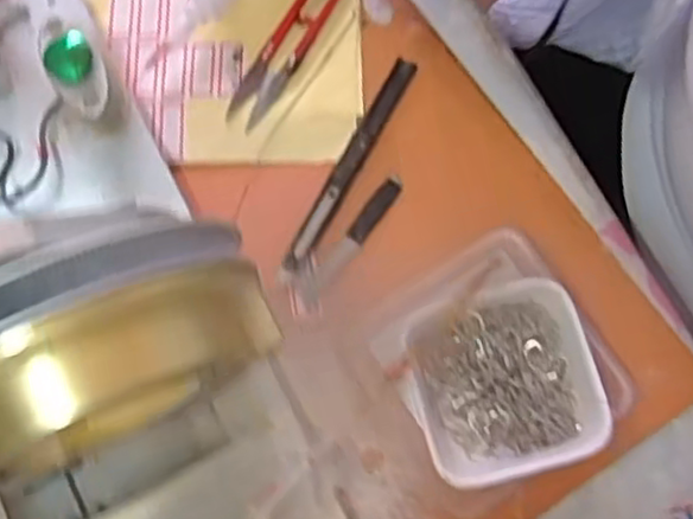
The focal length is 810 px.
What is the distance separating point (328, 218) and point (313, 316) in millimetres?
51

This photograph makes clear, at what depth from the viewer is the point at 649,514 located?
0.385 metres

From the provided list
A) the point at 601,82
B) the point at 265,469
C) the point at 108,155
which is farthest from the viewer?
the point at 601,82

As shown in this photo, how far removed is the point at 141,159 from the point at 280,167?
7.0 cm

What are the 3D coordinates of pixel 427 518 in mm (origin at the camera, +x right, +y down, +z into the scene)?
(38, 122, 386)

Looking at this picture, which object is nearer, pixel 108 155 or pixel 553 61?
pixel 108 155

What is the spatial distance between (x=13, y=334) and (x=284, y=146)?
0.770ft

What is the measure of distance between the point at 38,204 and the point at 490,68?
240 millimetres

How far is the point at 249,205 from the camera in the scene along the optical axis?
421 millimetres

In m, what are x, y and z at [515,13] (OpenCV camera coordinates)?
(0.110, -0.161, 0.525)

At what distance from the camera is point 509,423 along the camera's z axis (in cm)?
37.5

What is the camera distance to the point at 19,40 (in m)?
0.424

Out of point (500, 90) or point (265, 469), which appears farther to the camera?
point (500, 90)

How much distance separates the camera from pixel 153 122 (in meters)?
0.425

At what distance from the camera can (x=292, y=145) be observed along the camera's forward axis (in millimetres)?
419

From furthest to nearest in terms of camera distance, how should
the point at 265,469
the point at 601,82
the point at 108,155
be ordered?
the point at 601,82 → the point at 108,155 → the point at 265,469

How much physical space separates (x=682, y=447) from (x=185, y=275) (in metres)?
0.275

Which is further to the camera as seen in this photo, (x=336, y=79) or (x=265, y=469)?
(x=336, y=79)

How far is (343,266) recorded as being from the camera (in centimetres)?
41.1

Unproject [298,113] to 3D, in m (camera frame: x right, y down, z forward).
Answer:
(-0.025, -0.077, 0.422)

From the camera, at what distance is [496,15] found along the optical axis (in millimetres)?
557

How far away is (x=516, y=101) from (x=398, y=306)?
0.412 ft

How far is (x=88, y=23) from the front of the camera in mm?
429
